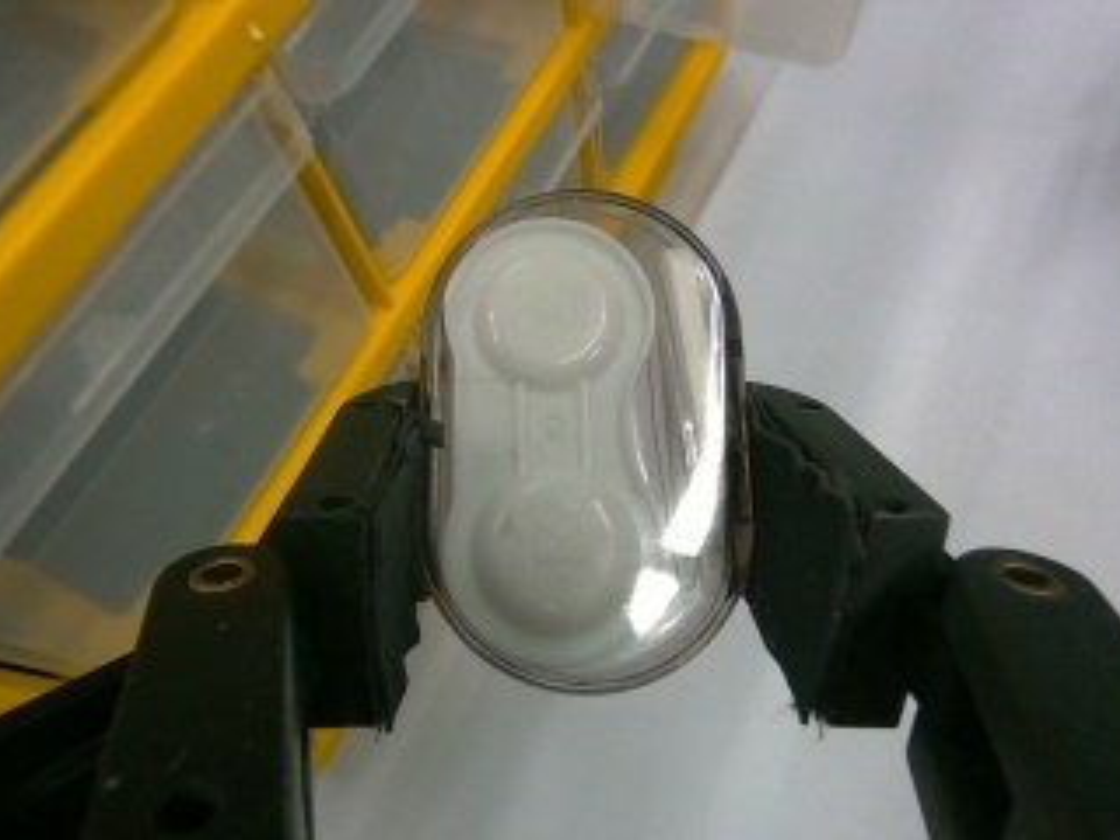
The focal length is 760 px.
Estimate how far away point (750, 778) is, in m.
0.253
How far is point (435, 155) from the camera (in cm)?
21.2
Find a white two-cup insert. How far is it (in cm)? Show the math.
Position in the image: (579, 439)
Endpoints: (435, 441), (740, 441)
Apparent span = 740 - 435 = 305 px
Real span ≈ 3.5 cm
Distance = focal length × real span / apparent span = 760 × 3.5 / 305 = 8.7 cm
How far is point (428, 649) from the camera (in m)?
0.291
